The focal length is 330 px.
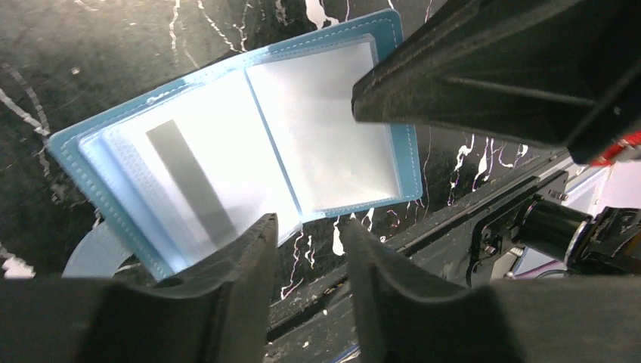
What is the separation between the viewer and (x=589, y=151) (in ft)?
0.371

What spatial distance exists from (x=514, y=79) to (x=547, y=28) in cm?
1.7

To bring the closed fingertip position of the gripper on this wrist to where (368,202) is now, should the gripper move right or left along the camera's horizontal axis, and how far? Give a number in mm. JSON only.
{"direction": "right", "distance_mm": 32}

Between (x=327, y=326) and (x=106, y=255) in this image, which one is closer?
(x=106, y=255)

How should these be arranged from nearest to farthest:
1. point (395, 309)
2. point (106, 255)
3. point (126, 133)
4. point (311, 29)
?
point (395, 309), point (126, 133), point (106, 255), point (311, 29)

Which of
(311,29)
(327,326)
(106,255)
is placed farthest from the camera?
(327,326)

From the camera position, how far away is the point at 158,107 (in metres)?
0.128

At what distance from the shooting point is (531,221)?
1.255 feet

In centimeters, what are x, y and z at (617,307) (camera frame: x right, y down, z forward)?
(3.0, 1.2, 3.2)

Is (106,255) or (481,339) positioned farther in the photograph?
(106,255)

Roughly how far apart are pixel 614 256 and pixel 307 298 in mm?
299

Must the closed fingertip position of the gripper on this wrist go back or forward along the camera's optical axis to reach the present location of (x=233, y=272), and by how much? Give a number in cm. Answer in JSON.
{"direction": "back", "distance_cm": 6.7}

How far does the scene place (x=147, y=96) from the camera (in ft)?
0.444

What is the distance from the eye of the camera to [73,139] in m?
0.122

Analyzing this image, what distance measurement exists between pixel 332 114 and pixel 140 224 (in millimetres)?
98

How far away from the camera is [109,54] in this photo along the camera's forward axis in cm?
12.8

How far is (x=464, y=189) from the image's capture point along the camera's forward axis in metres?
0.314

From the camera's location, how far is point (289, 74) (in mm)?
149

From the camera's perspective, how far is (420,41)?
0.370ft

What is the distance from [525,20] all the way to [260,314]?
11.6 centimetres

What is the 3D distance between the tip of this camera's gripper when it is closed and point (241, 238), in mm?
43

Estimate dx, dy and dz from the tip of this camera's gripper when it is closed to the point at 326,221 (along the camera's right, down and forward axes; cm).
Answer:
(1.1, 0.7, 7.5)

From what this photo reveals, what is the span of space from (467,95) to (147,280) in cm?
16.9

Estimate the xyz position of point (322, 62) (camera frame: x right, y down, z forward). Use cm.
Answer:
(0.3, -5.2, 14.0)

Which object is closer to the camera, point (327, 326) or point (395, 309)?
point (395, 309)

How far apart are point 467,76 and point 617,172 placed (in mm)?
639

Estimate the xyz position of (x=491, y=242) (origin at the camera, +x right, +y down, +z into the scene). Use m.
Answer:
(0.204, 0.066, 0.374)
